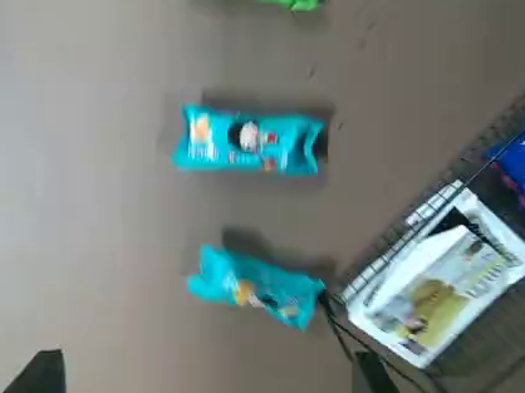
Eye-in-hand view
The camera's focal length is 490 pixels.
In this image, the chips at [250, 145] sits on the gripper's right.
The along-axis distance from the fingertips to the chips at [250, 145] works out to 0.268 m.
